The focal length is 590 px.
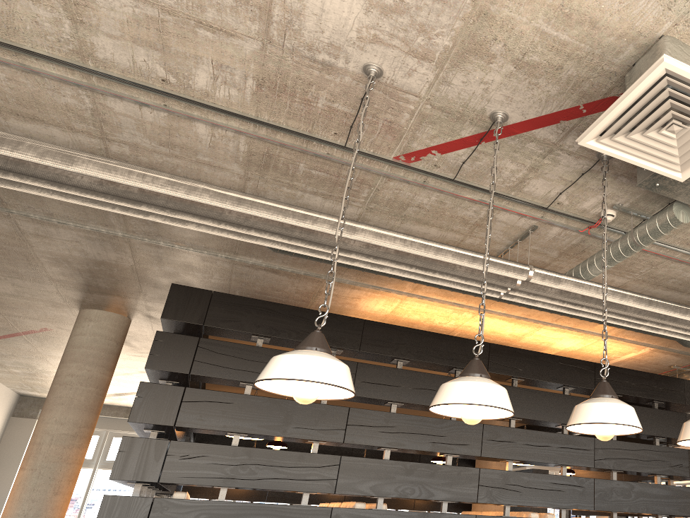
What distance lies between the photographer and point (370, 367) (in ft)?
17.3

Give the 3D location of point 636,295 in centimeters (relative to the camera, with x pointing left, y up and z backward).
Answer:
(-212, -27, -401)

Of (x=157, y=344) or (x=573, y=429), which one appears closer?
(x=573, y=429)

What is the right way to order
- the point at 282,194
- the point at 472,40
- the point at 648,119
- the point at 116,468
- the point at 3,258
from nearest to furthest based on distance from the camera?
the point at 648,119 → the point at 472,40 → the point at 282,194 → the point at 116,468 → the point at 3,258

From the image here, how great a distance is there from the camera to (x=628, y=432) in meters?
2.55

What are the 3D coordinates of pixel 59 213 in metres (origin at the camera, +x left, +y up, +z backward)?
(2.01, 0.33, -5.26)

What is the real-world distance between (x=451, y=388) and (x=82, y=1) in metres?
2.29

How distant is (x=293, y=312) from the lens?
5333 millimetres

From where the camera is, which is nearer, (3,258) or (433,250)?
(433,250)

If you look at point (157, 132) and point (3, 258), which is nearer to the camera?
point (157, 132)

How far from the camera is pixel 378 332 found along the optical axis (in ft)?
17.7

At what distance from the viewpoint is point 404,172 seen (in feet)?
12.2

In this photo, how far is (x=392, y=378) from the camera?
5277 mm

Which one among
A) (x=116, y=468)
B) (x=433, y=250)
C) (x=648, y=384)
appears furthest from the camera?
(x=648, y=384)

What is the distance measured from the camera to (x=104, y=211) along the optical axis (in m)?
5.08

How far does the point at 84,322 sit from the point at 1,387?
682 centimetres

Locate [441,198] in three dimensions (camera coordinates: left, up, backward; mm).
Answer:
(-621, 402, -3927)

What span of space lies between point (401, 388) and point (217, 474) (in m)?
1.51

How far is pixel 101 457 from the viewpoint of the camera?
14.8 metres

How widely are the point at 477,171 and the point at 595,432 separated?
68.1 inches

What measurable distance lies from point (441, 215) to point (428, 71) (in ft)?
4.74

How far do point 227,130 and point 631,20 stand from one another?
2318mm

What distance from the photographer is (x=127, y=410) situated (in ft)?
48.5
